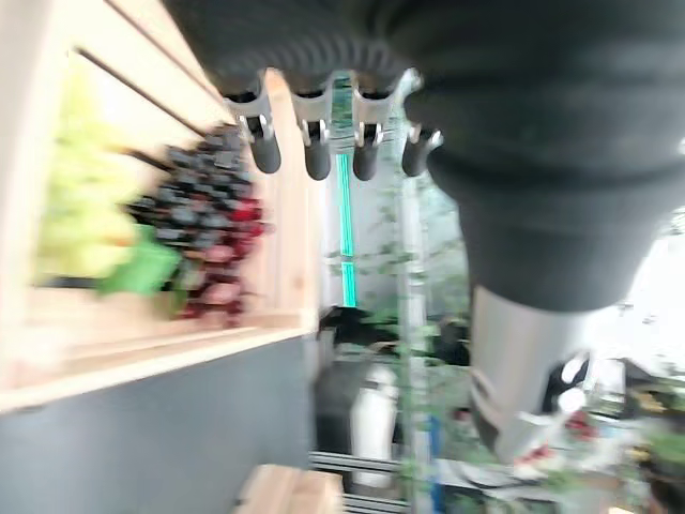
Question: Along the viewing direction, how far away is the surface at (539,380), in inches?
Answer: Estimated at 3.7 in.

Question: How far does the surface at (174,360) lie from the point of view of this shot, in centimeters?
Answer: Maybe 24.7 cm.

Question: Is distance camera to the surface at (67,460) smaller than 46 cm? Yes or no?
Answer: yes

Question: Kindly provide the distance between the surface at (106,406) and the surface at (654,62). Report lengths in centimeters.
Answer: Best guess: 41.6 cm.

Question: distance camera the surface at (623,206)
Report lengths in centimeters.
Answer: It's 6.0 cm away.

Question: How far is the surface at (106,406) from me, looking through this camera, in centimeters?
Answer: 31.9 cm.

